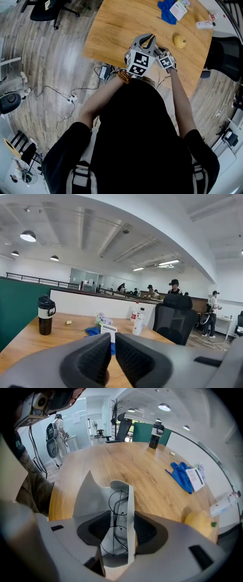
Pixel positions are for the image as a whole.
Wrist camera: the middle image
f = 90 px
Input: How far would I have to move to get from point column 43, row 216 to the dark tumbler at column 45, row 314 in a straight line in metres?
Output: About 4.32 m.
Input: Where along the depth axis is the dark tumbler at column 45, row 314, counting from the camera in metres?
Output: About 0.35 m.
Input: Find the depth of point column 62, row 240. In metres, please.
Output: About 3.99 m.
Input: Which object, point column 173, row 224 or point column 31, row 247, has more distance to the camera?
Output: Point column 31, row 247.
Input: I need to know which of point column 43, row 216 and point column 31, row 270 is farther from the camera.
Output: Point column 31, row 270.
